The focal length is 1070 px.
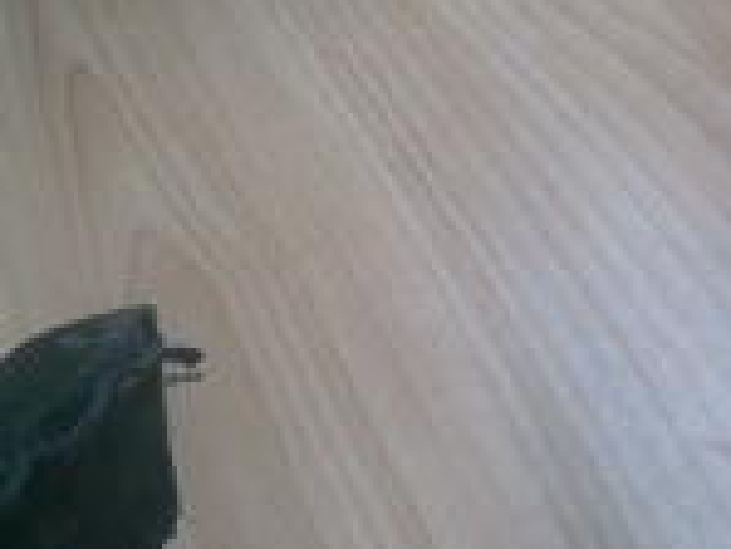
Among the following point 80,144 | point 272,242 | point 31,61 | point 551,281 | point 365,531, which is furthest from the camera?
point 31,61

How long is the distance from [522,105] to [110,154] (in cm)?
9.5

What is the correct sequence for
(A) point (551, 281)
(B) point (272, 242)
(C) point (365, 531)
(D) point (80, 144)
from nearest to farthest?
(C) point (365, 531), (A) point (551, 281), (B) point (272, 242), (D) point (80, 144)

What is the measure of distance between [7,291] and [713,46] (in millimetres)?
164

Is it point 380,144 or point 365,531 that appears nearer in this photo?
point 365,531

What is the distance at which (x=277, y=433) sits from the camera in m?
0.203

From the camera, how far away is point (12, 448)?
73mm

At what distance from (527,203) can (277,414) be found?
6.7 centimetres

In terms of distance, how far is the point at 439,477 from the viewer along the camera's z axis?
0.191 meters

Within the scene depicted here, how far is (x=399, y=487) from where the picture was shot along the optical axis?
19.2cm

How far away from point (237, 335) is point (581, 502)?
0.253 feet

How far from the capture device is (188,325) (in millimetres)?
222

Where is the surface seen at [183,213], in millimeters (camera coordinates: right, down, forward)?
(-39, -13, 239)

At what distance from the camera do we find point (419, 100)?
0.244 metres

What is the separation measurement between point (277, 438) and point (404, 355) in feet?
0.095

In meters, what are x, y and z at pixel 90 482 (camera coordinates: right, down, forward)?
(-0.020, 0.015, 0.079)

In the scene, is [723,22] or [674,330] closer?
[674,330]

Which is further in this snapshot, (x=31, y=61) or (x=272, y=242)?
(x=31, y=61)

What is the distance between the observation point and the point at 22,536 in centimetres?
6.9

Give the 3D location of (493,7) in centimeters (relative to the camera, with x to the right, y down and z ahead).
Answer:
(3.1, -6.4, 25.7)

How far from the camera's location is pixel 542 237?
0.216 meters

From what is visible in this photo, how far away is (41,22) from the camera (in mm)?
286
